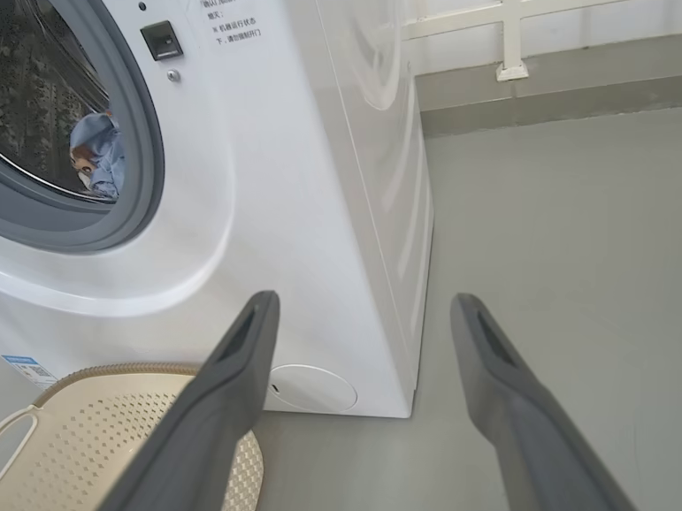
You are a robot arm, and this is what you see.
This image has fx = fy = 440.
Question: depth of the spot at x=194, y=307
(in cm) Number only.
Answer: 42.9

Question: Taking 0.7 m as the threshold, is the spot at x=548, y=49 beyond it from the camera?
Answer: Yep

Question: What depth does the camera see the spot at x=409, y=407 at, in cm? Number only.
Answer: 48.1

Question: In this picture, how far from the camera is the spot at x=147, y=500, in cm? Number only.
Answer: 5.7

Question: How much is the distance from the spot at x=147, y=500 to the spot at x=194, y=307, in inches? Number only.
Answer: 15.4

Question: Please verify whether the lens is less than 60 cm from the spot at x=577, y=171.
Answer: Nope

